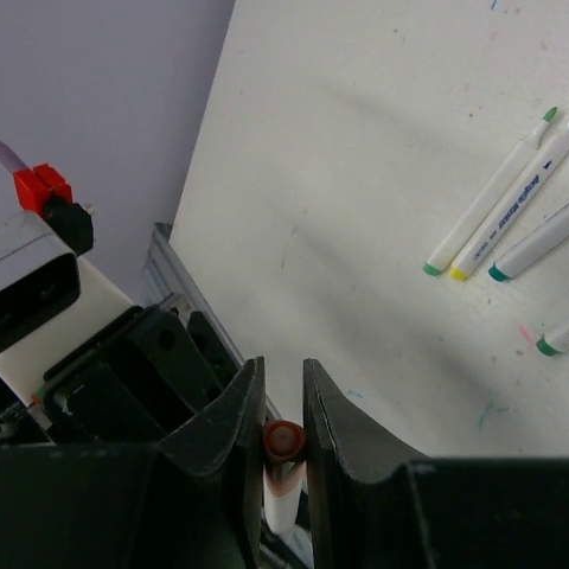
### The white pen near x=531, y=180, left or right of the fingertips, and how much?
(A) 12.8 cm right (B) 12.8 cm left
A

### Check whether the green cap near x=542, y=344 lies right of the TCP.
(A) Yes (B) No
A

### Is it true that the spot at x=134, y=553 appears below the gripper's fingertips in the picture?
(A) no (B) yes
B

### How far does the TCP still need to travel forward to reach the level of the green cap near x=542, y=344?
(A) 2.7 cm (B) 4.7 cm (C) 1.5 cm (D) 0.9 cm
B

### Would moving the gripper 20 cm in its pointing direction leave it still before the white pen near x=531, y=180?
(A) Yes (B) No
B

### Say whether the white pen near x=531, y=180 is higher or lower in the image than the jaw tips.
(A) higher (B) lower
A

